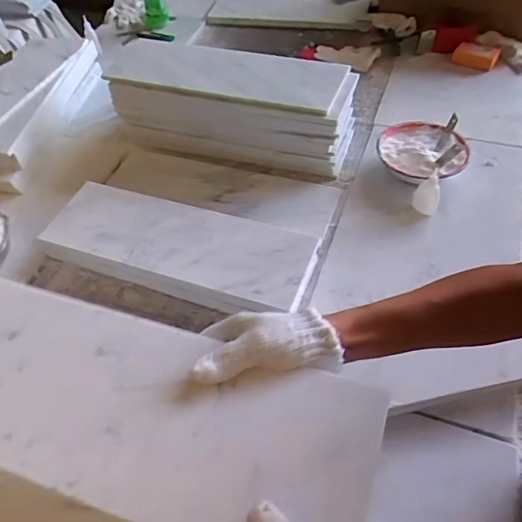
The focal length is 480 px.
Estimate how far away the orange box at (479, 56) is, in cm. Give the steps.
Opposite edges: (452, 52), (497, 61)
Real span ~ 11.0 cm
Span in the image = sqrt((497 - 452)**2 + (61 - 52)**2) = 46 px
Depth = focal length * real span / span in the image = 480 * 11.0 / 46 = 114.8 cm
